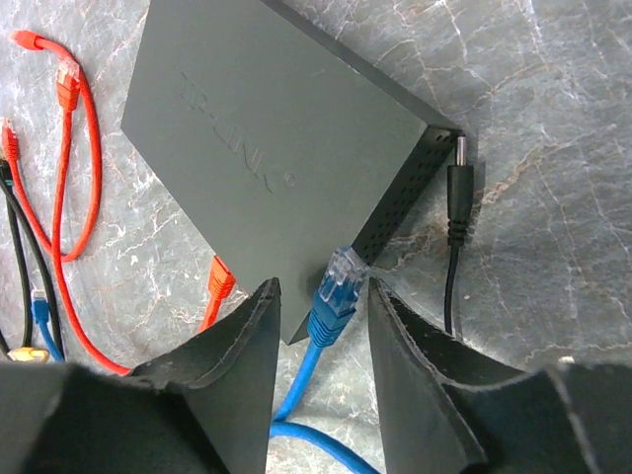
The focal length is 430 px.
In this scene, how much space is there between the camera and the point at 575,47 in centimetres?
11.4

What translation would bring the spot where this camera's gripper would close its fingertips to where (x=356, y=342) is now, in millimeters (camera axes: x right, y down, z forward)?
(14, 26, 26)

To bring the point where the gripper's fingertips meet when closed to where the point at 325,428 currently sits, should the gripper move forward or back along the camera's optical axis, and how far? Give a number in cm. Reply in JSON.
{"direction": "forward", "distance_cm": 4.4}

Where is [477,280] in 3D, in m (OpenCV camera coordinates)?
(0.053, 0.015, 0.139)

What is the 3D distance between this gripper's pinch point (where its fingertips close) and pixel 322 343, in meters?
0.022

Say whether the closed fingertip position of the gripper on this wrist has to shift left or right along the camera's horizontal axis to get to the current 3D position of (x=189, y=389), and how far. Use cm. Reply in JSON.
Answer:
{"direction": "left", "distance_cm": 1.8}

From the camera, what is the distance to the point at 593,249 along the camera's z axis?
4.57 inches

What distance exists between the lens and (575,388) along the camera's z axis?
0.032 meters

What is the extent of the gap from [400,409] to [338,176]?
82 millimetres

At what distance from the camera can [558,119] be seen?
4.67 inches

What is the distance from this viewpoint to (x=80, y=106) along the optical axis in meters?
0.327

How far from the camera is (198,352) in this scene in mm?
83

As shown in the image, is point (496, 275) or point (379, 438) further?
point (379, 438)

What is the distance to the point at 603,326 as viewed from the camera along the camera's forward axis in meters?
0.117

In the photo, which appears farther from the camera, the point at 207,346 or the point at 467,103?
the point at 467,103

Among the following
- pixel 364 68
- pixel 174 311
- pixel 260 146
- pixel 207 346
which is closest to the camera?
pixel 207 346

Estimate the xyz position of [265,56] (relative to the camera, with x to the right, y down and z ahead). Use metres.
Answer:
(-0.019, -0.066, 0.157)

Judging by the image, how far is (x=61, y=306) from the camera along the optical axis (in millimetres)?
409

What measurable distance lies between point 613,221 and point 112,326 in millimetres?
336

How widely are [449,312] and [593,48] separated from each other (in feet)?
0.287

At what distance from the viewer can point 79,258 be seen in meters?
0.364

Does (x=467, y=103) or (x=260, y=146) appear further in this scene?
(x=260, y=146)

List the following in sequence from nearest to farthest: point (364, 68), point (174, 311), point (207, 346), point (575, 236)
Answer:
point (207, 346), point (575, 236), point (364, 68), point (174, 311)

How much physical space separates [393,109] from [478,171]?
0.116 feet

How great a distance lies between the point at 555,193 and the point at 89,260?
0.343m

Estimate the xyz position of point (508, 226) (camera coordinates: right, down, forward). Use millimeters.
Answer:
(60, -3, 131)
